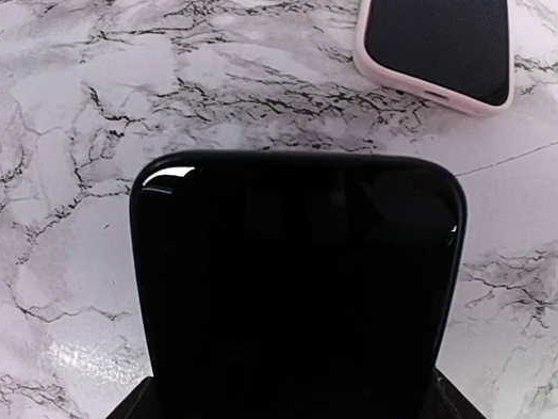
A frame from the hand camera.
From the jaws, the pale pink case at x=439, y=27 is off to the right as seen in the photo.
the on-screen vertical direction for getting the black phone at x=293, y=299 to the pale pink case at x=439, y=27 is up
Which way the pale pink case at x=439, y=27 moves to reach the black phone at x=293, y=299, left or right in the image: left.
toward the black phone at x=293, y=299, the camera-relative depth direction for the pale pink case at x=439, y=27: closer
